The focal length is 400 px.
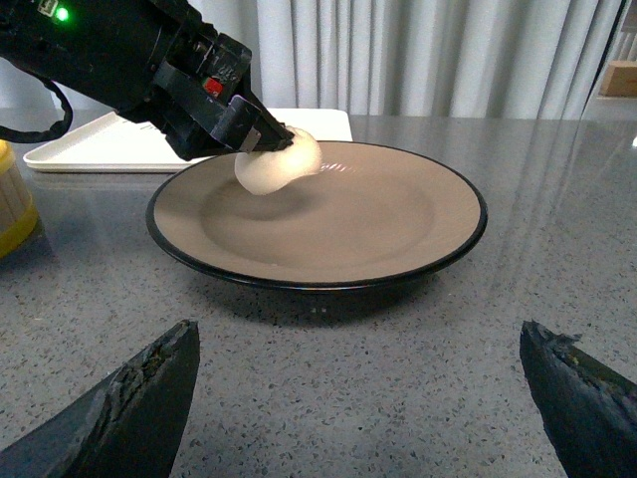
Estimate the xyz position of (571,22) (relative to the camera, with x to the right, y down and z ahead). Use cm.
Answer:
(37.3, -32.7, 57.9)

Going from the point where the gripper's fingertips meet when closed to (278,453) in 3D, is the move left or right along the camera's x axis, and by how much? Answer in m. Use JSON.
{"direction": "left", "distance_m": 0.025}

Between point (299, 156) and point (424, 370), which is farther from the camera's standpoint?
point (299, 156)

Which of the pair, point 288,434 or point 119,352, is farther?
point 119,352

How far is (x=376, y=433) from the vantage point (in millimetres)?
172

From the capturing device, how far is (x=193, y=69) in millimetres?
212

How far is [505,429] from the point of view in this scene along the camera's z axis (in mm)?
173

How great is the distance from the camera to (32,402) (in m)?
0.19

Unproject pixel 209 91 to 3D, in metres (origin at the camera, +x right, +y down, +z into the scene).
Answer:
(-0.058, -0.081, 0.208)

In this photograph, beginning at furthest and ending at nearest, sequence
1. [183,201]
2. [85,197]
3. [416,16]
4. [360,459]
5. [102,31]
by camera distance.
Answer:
[416,16]
[85,197]
[183,201]
[102,31]
[360,459]

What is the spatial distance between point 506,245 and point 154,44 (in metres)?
0.28

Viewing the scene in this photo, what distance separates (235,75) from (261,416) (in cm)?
17.4

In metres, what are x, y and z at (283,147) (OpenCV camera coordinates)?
(-0.025, -0.066, 0.271)

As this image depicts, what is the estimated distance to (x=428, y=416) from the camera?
17.9cm

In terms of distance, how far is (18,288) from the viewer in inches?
10.30

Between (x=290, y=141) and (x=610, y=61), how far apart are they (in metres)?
0.62

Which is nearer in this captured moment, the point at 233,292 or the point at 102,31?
the point at 102,31

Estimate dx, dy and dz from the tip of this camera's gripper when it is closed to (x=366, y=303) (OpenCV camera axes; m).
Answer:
(0.022, 0.015, 0.147)

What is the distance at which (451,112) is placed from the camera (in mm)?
686

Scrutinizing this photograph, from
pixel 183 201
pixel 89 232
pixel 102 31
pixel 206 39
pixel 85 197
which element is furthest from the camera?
pixel 85 197

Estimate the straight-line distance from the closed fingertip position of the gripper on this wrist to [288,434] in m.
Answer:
0.10

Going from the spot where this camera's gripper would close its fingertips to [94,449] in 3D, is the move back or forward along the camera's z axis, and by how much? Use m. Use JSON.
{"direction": "back", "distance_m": 0.037}

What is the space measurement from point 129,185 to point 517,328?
37.9 cm

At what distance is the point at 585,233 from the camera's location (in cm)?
33.0

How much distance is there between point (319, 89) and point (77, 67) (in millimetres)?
549

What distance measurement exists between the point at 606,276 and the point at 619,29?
51.3 centimetres

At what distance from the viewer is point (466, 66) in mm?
635
